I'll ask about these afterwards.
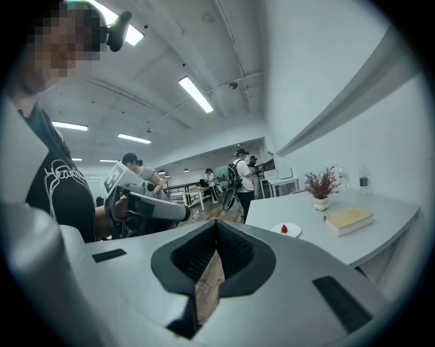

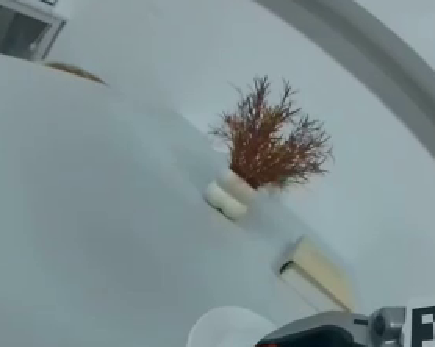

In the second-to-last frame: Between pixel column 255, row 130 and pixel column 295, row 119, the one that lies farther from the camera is pixel column 255, row 130.
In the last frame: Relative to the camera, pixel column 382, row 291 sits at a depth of 0.74 meters.
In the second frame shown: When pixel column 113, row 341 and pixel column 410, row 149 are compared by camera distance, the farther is pixel column 410, row 149.
